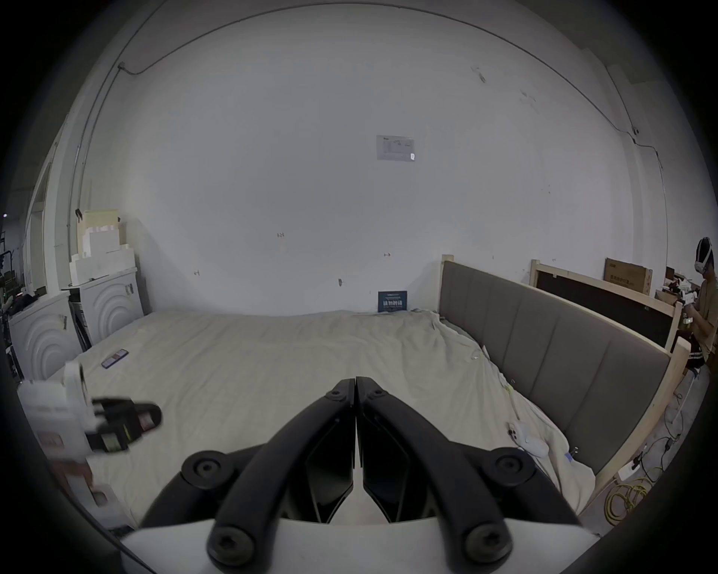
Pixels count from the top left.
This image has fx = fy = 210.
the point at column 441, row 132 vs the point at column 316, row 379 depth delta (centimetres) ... 41.6
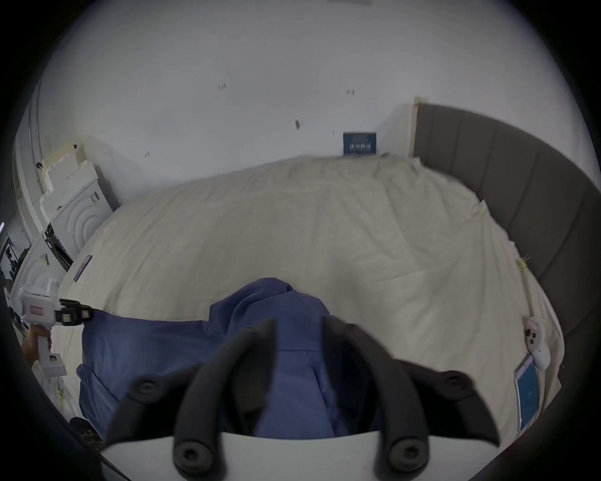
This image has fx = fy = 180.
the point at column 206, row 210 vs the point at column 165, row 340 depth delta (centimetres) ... 32.5
